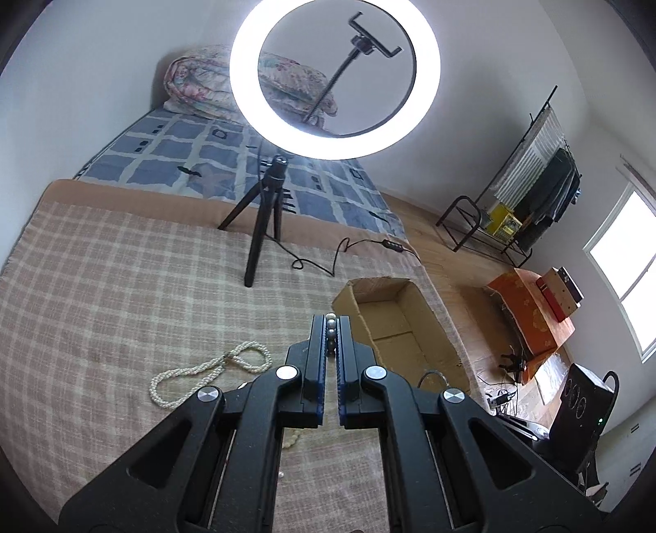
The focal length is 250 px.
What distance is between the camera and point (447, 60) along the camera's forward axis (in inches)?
45.91

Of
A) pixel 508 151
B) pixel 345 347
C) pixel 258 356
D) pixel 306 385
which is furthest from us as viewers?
pixel 508 151

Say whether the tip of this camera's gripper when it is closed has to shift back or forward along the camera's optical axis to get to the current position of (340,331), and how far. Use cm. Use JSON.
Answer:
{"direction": "back", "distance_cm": 2.3}

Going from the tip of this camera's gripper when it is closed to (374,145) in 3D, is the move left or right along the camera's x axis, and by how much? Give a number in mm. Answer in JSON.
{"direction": "right", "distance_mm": 62}

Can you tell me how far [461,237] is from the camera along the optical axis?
2092 millimetres

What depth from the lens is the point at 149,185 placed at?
44.1cm

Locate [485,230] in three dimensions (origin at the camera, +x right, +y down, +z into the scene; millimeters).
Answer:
(1369, -248, 1909)

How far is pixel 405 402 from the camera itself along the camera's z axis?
0.201 feet

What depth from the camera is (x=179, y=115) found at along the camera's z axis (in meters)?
0.758

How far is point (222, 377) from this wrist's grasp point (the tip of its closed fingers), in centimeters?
22.4

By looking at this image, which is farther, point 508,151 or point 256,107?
point 508,151

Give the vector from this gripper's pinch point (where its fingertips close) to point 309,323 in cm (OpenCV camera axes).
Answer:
(-3.1, 6.9, 26.2)

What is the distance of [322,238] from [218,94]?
2.481ft

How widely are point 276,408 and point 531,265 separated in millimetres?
3402

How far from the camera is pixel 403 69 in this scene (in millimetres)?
1227

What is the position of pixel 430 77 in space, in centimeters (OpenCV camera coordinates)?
(12.7, -22.8, 24.0)

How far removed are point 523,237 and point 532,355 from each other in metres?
1.359

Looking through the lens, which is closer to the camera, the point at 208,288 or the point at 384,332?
the point at 208,288

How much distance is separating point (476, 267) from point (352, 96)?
1.609 metres

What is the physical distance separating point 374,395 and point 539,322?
1.773 metres

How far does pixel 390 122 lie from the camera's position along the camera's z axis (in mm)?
294

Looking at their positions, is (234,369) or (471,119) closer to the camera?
(234,369)

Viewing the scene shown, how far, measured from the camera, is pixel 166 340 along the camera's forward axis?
263 millimetres

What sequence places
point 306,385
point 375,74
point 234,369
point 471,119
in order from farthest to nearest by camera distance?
1. point 471,119
2. point 375,74
3. point 234,369
4. point 306,385

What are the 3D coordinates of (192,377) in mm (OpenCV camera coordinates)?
(-166, 145, 251)

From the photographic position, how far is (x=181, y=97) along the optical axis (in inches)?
27.90

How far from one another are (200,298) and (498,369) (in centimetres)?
144.2
